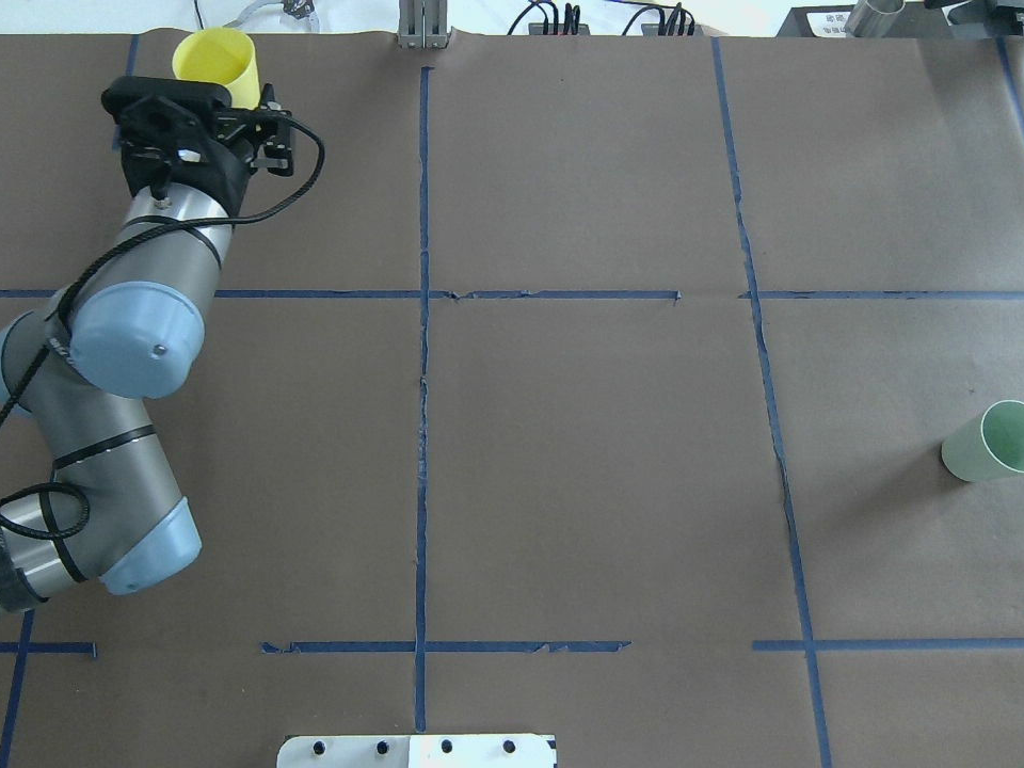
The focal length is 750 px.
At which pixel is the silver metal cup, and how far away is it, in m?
(867, 18), 1.073 m
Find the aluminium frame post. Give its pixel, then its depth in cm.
(422, 24), 99.2 cm
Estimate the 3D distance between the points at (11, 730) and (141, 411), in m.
0.396
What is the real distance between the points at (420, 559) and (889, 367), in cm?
58.4
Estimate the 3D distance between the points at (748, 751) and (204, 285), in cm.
66.1
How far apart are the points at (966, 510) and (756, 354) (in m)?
0.272
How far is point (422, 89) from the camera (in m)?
1.009
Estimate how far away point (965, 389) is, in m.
0.857
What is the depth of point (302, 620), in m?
0.764
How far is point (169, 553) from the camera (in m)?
0.553
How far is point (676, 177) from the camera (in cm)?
96.1
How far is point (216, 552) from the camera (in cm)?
79.0
